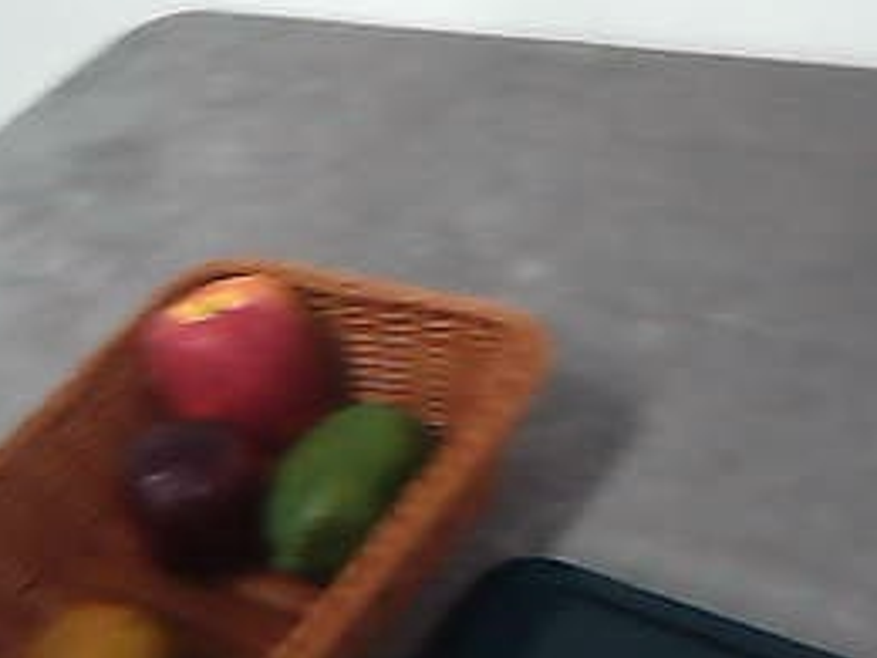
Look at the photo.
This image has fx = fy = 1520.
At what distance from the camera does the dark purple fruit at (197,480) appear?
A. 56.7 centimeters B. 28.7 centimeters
A
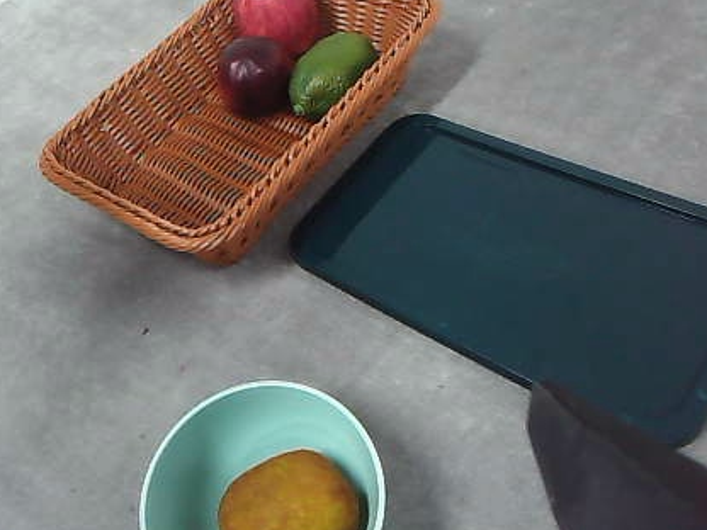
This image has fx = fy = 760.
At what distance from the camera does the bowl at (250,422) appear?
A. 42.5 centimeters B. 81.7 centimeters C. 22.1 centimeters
A
